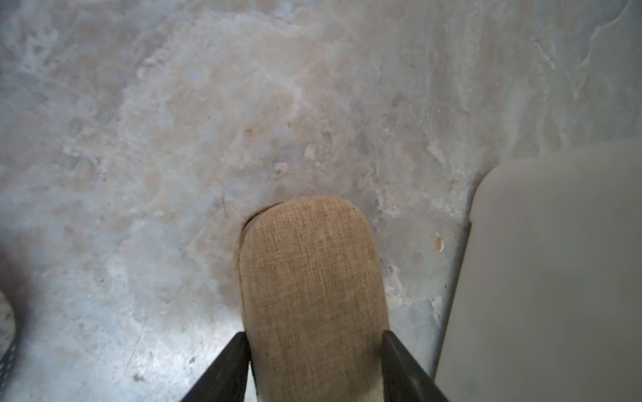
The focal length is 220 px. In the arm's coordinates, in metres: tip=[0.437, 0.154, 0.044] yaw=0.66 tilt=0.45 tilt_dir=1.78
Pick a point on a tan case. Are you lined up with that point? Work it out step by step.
Tan case: pixel (312, 278)
Spot straight below the gripper: (312, 342)
Error right in the image ≈ -0.002 m
Error up in the image ≈ 0.028 m
Image right, in the arm's axes = (cos(yaw), sin(yaw)) = (cos(0.66), sin(0.66)) = (0.790, 0.613)
Image up, in the arm's axes = (-sin(yaw), cos(yaw)) = (-0.613, 0.790)
Move = error right × image right + error up × image up = -0.002 × (0.790, 0.613) + 0.028 × (-0.613, 0.790) = (-0.019, 0.021) m
Goal = tip + move = (0.437, 0.154) + (-0.019, 0.021) = (0.418, 0.175) m
Distance to move = √((-0.019)² + 0.021²) = 0.028 m
Lined up (within 0.02 m)? 0.028 ≥ 0.02, so no
